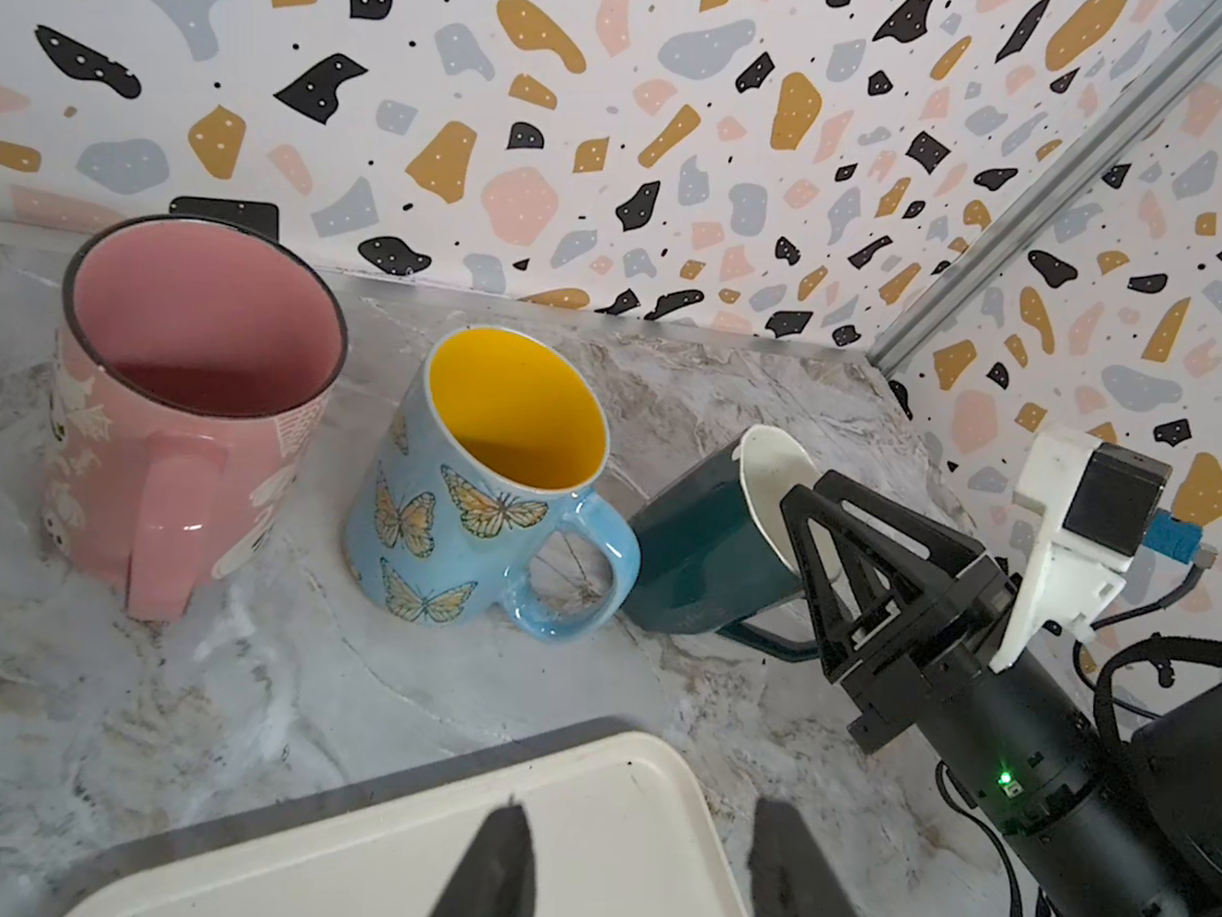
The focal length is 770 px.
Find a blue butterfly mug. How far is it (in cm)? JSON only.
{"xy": [457, 476], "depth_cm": 29.8}
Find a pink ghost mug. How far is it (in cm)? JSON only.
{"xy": [205, 328], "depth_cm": 30.6}
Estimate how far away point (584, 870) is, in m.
0.34
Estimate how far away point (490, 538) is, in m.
0.32
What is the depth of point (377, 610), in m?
0.36
